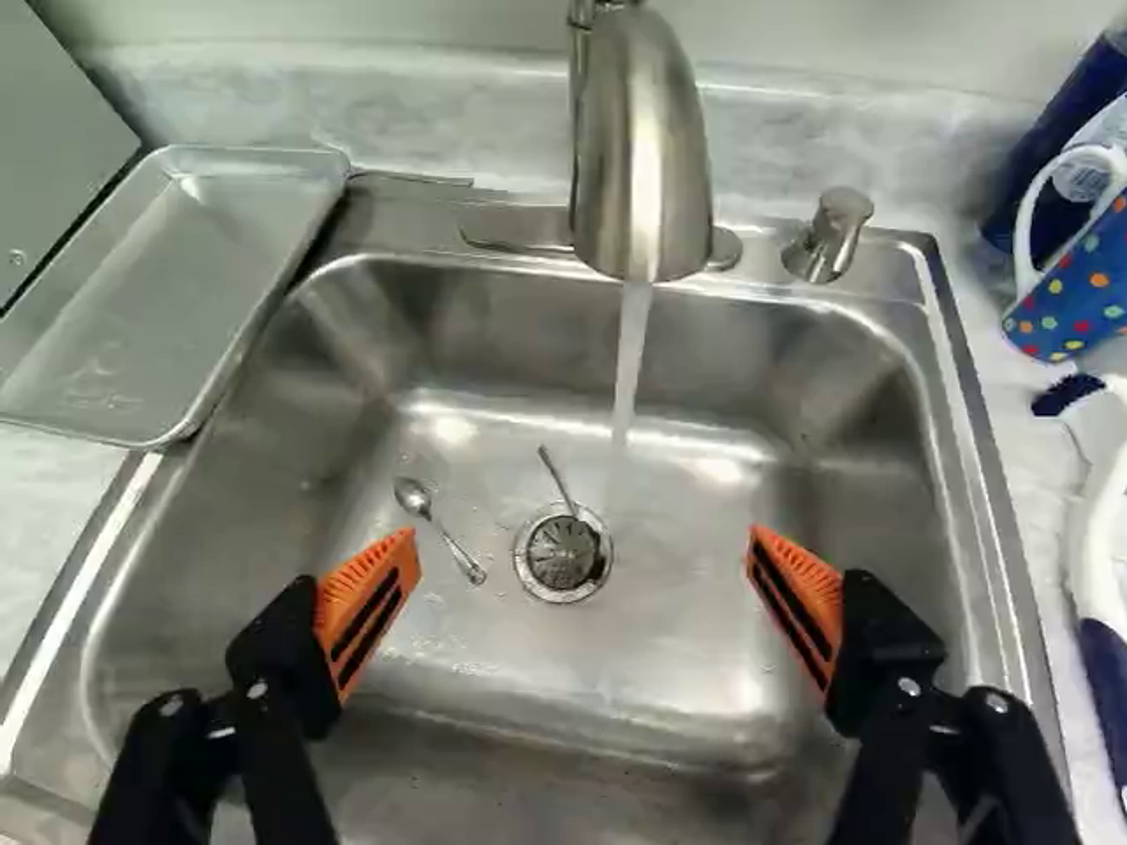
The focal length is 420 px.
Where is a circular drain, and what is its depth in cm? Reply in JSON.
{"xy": [560, 553], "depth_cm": 48.4}
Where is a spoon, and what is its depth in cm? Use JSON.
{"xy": [412, 497], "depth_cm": 49.0}
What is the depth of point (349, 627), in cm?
13.0
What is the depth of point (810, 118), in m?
0.343
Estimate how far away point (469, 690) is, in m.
0.420
